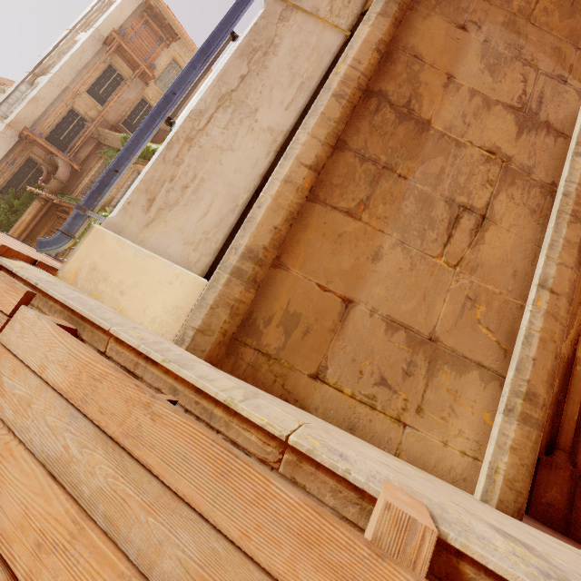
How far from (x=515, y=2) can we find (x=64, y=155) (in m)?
19.8

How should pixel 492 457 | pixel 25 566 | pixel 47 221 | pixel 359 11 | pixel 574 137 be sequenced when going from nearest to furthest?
pixel 25 566 < pixel 492 457 < pixel 574 137 < pixel 359 11 < pixel 47 221

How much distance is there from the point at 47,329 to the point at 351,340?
6.17 ft

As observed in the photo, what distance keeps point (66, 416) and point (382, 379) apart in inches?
78.2

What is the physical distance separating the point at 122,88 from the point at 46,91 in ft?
12.4

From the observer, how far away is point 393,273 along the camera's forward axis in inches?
97.9

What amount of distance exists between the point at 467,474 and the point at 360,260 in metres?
1.84

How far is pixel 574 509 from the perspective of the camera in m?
2.78

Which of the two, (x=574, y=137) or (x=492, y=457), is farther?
(x=574, y=137)

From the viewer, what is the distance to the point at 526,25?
334cm

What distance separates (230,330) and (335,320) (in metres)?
0.83

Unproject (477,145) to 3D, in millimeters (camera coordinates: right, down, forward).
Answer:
(1853, -1438, 2885)

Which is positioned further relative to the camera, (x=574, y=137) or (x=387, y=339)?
(x=574, y=137)

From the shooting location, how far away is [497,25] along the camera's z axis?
10.8 ft

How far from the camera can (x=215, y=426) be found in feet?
3.70

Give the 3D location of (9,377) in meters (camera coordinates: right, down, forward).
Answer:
(-1.10, 0.34, 1.14)

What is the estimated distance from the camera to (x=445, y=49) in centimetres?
311

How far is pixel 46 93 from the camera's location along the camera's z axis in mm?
15938

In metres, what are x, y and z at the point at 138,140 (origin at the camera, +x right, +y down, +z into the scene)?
(-1.51, -1.49, 2.88)

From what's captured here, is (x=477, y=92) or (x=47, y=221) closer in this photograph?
(x=477, y=92)

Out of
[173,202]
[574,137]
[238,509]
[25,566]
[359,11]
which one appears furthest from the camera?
[359,11]

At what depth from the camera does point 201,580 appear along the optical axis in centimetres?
71

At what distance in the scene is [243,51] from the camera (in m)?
3.07
